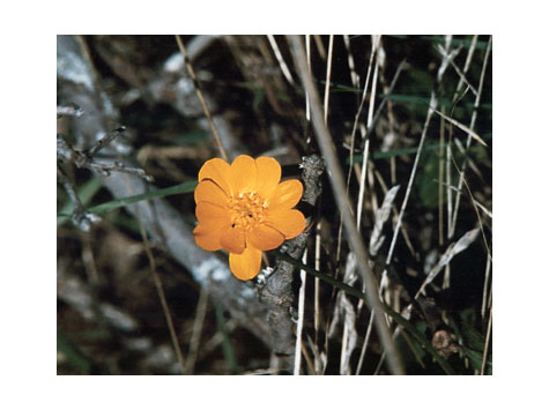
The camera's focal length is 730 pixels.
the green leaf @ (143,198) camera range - 22.1 centimeters
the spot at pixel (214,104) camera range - 23.2 centimeters
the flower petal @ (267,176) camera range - 21.1 centimeters
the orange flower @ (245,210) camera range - 21.0 centimeters
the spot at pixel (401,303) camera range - 22.2 centimeters
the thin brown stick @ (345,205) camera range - 17.0 centimeters
